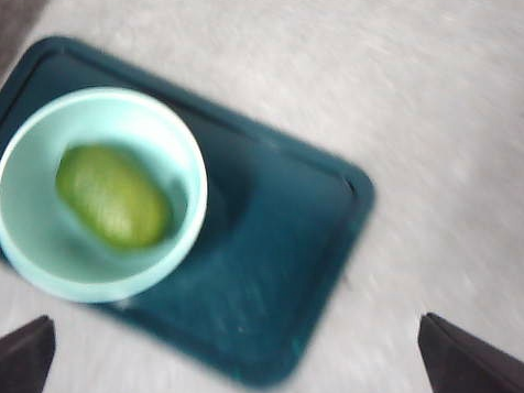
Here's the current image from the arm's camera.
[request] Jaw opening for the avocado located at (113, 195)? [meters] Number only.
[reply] 0.046
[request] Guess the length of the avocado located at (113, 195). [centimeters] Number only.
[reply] 7.9
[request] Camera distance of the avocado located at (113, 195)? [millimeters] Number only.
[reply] 281
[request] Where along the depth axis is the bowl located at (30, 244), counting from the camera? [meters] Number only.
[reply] 0.284
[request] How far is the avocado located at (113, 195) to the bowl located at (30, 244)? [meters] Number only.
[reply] 0.056
